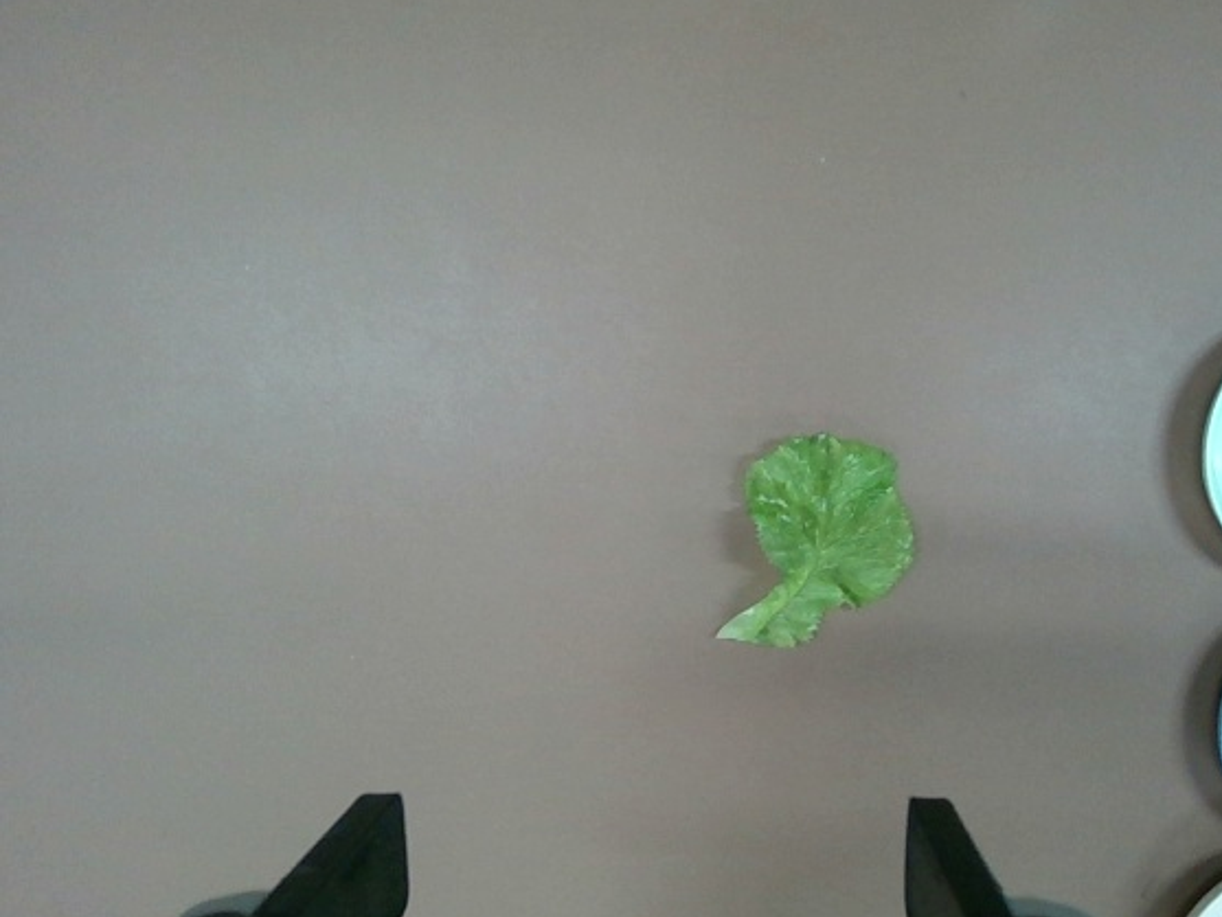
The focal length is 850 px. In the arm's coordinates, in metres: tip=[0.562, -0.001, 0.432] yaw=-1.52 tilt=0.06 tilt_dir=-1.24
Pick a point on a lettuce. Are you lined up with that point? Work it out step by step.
Lettuce: pixel (826, 534)
Where the gripper would land: (657, 570)
Error right in the picture ≈ 0.116 m
Error up in the picture ≈ 0.025 m
Picture right, in the arm's axes = (cos(yaw), sin(yaw)) = (cos(-1.52), sin(-1.52)) = (0.051, -0.999)
Picture up, in the arm's axes = (-sin(yaw), cos(yaw)) = (0.999, 0.051)
Move = error right × picture right + error up × picture up = 0.116 × (0.051, -0.999) + 0.025 × (0.999, 0.051) = (0.031, -0.115) m
Goal = tip + move = (0.562, -0.001) + (0.031, -0.115) = (0.593, -0.116) m
Length of the move = √(0.031² + (-0.115)²) = 0.119 m
Lined up (within 0.02 m)? 0.119 ≥ 0.02, so no
